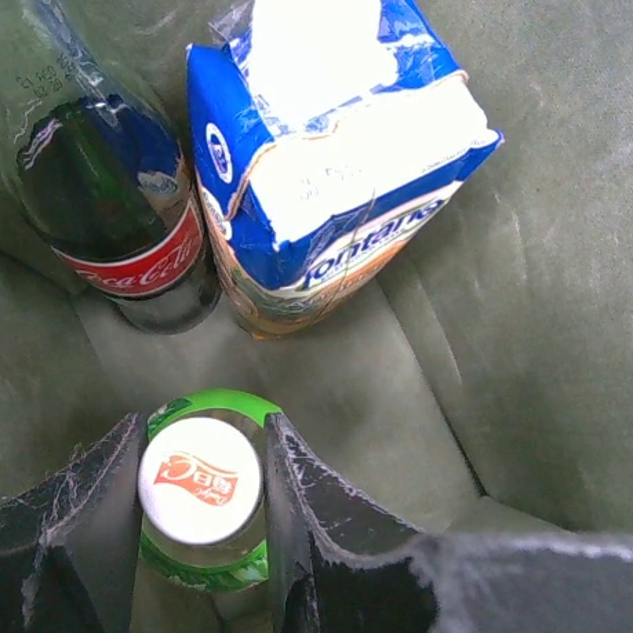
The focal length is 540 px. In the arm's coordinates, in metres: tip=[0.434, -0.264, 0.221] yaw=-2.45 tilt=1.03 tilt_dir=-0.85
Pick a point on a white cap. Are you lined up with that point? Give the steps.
White cap: pixel (200, 480)
Spot straight below the gripper: (207, 425)
Error right in the picture: about 0.002 m
Error up in the picture: about -0.012 m
Picture right, in the arm's axes = (cos(yaw), sin(yaw)) = (cos(-2.45), sin(-2.45)) = (-0.770, -0.638)
Picture up, in the arm's axes = (-sin(yaw), cos(yaw)) = (0.638, -0.770)
Move = error right * picture right + error up * picture up = 0.002 * (-0.770, -0.638) + (-0.012) * (0.638, -0.770) = (-0.009, 0.008) m
New position = tip + move = (0.434, -0.264) + (-0.009, 0.008) = (0.425, -0.256) m
Length of the move = sqrt((-0.009)^2 + 0.008^2) = 0.012 m
Lined up (within 0.02 m)? 0.012 < 0.02, so yes
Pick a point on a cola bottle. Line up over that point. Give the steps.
Cola bottle: pixel (113, 222)
Spot straight below the gripper: (207, 425)
Error right in the picture: about -0.032 m
Error up in the picture: about 0.064 m
Picture right, in the arm's axes = (cos(yaw), sin(yaw)) = (cos(-2.45), sin(-2.45)) = (-0.770, -0.638)
Picture up, in the arm's axes = (-sin(yaw), cos(yaw)) = (0.638, -0.770)
Move = error right * picture right + error up * picture up = -0.032 * (-0.770, -0.638) + 0.064 * (0.638, -0.770) = (0.065, -0.029) m
New position = tip + move = (0.434, -0.264) + (0.065, -0.029) = (0.499, -0.293) m
Length of the move = sqrt(0.065^2 + (-0.029)^2) = 0.071 m
Lined up before moving (within 0.02 m)? 0.071 >= 0.02, so no
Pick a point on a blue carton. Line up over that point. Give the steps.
Blue carton: pixel (341, 153)
Spot straight below the gripper: (207, 425)
Error right in the picture: about 0.035 m
Error up in the picture: about 0.062 m
Picture right, in the arm's axes = (cos(yaw), sin(yaw)) = (cos(-2.45), sin(-2.45)) = (-0.770, -0.638)
Picture up, in the arm's axes = (-sin(yaw), cos(yaw)) = (0.638, -0.770)
Move = error right * picture right + error up * picture up = 0.035 * (-0.770, -0.638) + 0.062 * (0.638, -0.770) = (0.013, -0.070) m
New position = tip + move = (0.434, -0.264) + (0.013, -0.070) = (0.447, -0.334) m
Length of the move = sqrt(0.013^2 + (-0.070)^2) = 0.071 m
Lined up before moving (within 0.02 m)? 0.071 >= 0.02, so no
